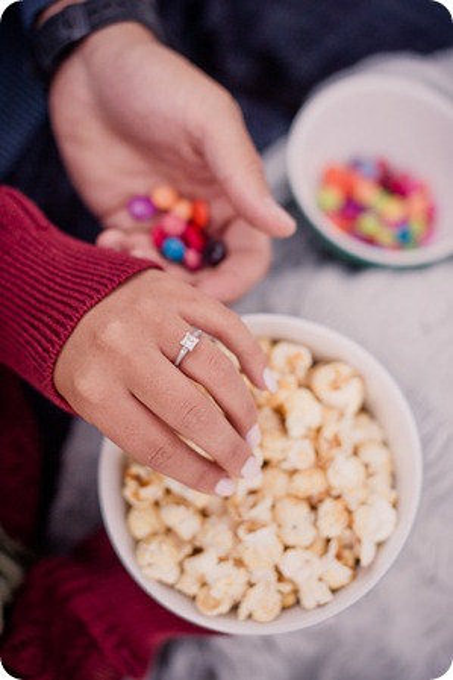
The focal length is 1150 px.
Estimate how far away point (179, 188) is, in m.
0.650
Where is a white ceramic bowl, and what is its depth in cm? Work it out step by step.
Pixel: (405, 485)
Endpoints: (153, 597), (402, 394)
Size in pixels = sqrt((402 - 153)^2 + (597 - 394)^2) = 321 px
Actual size: about 15.2 cm
Distance = focal length * actual size / size in pixels = 1150 * 15.2 / 321 = 54.5 cm
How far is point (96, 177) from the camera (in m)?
0.646
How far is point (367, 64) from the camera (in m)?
0.714
